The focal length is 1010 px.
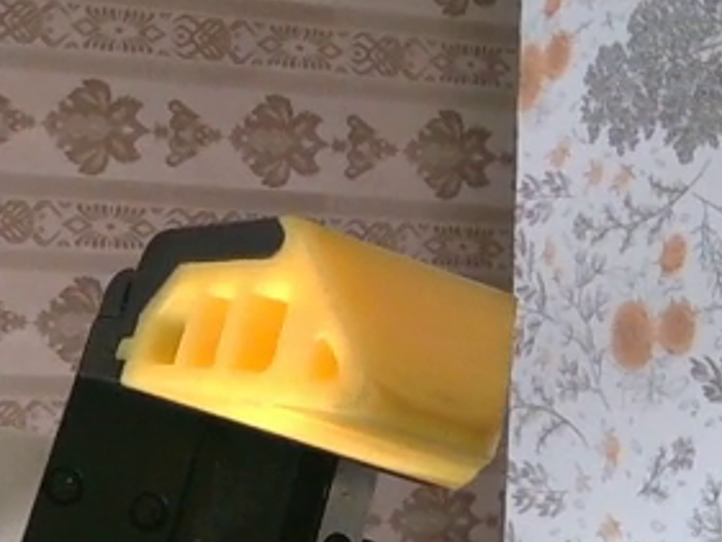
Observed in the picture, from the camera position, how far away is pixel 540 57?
2.311 ft

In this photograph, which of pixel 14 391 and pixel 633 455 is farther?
pixel 14 391

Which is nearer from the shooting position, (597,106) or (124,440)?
(124,440)

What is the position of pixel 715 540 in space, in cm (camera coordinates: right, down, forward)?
(17.3, 13.3, 50.7)

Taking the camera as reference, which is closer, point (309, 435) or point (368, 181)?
point (309, 435)

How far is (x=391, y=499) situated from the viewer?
77.0cm

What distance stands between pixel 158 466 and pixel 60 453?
1.7 centimetres

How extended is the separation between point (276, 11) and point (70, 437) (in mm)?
632

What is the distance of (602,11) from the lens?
634mm

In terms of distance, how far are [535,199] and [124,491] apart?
56.3 cm

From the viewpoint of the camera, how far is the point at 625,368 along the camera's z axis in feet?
1.933

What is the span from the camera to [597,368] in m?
0.615

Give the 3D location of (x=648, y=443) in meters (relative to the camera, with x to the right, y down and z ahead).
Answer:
(0.156, 0.094, 0.564)

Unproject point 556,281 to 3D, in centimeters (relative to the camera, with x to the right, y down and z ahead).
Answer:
(12.4, 0.7, 66.7)

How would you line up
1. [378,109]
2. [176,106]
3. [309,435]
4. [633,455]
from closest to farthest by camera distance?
[309,435]
[633,455]
[176,106]
[378,109]

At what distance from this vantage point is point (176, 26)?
73.2 centimetres

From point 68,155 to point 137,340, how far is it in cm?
58.8

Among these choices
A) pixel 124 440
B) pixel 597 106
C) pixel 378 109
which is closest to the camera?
pixel 124 440

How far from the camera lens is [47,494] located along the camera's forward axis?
16.3 centimetres

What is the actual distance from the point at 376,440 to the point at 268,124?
2.143ft

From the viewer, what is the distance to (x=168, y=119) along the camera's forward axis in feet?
2.386

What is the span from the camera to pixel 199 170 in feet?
2.406

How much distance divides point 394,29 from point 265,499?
0.653 meters
